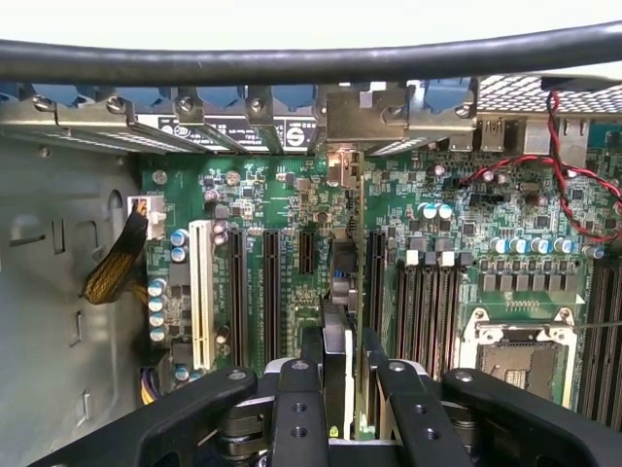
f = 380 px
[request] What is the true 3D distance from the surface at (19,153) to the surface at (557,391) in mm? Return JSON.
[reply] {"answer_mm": 315}
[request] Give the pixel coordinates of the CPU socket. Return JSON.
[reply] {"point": [514, 355]}
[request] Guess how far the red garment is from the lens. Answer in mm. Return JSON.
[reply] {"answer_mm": null}
